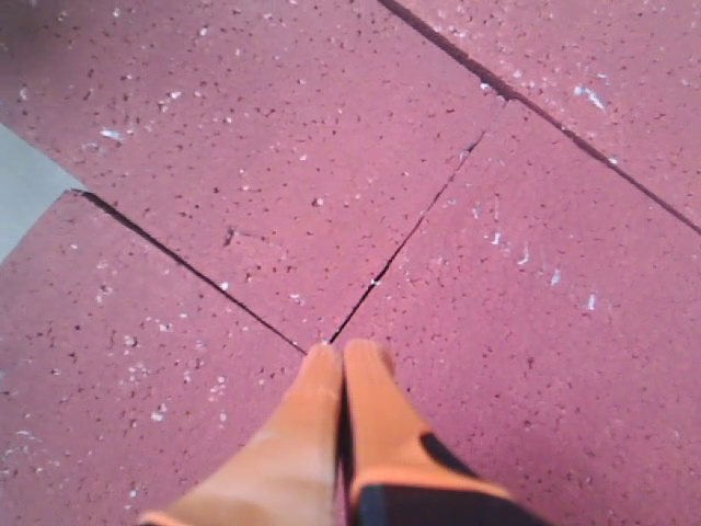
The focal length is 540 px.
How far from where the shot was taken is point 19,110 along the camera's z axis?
0.19 metres

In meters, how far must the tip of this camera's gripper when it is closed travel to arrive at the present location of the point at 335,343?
0.07

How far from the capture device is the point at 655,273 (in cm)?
19.4

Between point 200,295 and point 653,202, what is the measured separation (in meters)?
0.17

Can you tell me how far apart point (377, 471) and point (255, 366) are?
0.12 m

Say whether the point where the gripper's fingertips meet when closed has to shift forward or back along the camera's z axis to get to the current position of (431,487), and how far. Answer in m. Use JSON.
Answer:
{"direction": "back", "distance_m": 0.053}

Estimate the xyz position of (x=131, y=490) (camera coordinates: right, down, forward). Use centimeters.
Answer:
(-7.3, 8.4, 18.4)

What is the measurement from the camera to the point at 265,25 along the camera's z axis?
195mm

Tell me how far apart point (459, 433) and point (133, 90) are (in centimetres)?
16.6

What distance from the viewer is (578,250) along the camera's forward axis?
194mm

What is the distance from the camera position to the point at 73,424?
185 mm

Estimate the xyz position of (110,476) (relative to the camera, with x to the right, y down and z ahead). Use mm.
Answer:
(-80, 80, 184)

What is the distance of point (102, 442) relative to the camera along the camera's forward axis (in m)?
0.18

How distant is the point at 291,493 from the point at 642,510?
0.18m

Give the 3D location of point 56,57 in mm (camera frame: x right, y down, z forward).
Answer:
(-103, -65, 193)

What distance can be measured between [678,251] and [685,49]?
0.244 ft

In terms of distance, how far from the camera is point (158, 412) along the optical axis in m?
0.19

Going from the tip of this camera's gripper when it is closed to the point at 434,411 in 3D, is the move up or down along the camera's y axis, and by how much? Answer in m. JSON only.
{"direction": "down", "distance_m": 0.027}

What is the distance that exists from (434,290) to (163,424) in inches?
4.08

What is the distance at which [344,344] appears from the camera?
0.618 ft

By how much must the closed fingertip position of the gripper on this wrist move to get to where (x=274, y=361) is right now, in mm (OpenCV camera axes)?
(-25, 10, 68)

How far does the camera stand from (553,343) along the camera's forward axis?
19.1 cm
